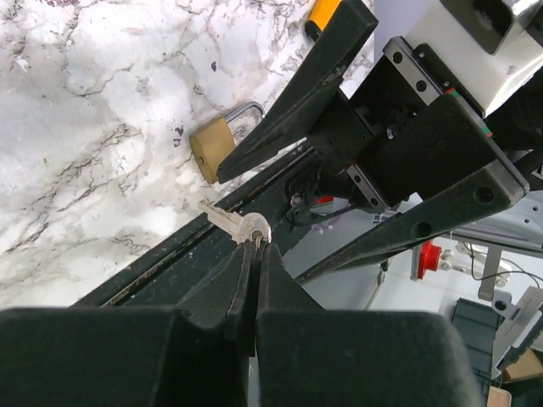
viewer distance to the surface at (50, 62):
0.223 meters
straight-line distance the surface at (161, 332) to the surface at (379, 190):
0.212 meters
estimated depth of the surface at (120, 273):
0.301 meters
camera range to the surface at (161, 332):
0.033 meters
closer: the surface at (492, 204) or the surface at (257, 134):
The surface at (492, 204)
the surface at (31, 106) z-depth:
0.220 meters
